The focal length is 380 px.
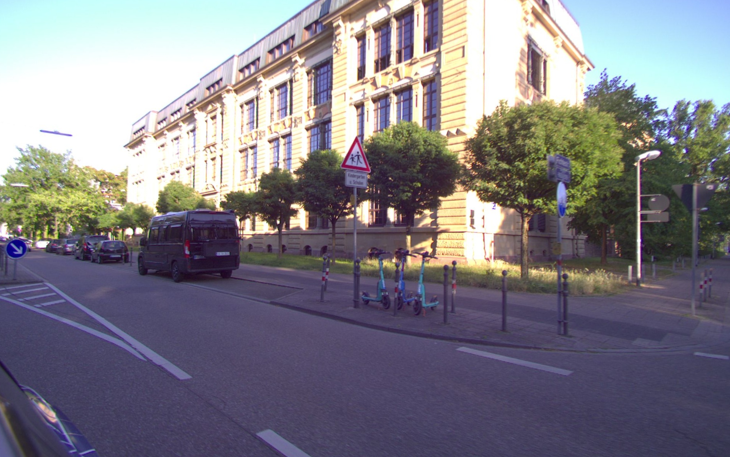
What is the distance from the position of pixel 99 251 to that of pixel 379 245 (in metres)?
17.4

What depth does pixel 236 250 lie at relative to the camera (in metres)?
13.5

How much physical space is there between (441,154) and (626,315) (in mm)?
7579

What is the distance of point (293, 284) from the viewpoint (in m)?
14.1

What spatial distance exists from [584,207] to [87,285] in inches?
660

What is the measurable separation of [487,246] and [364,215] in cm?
774

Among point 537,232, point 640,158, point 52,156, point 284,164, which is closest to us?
point 640,158

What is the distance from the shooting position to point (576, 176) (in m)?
10.3

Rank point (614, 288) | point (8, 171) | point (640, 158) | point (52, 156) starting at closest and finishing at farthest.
point (614, 288) < point (640, 158) < point (8, 171) < point (52, 156)

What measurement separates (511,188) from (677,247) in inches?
1163

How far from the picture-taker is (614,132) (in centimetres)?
1149

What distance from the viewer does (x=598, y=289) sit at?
11522 millimetres

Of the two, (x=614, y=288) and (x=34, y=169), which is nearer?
(x=614, y=288)

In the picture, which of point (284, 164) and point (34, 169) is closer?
point (284, 164)

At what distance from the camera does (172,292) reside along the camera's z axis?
12.0 meters

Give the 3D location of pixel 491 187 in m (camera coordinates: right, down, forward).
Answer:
(4.12, -1.29, 12.57)

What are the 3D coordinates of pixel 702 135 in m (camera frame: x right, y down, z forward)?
(44.40, -11.89, 51.12)

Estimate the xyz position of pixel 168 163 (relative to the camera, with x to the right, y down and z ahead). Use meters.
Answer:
(-27.19, -8.78, 52.80)

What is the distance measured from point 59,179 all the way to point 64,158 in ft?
16.5

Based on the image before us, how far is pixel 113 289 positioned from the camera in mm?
12598

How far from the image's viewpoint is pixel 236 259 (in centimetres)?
1350

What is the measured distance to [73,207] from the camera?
4977 centimetres
